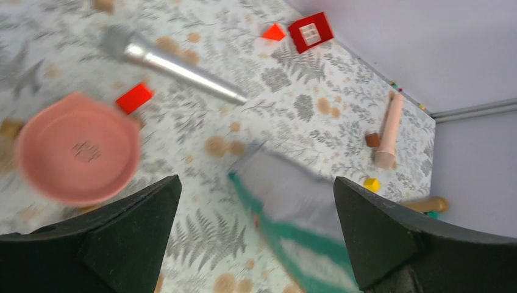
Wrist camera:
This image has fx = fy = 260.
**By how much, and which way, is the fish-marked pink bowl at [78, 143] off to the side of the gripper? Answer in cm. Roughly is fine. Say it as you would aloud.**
left: twenty-three centimetres

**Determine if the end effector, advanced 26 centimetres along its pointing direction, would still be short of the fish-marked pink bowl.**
no

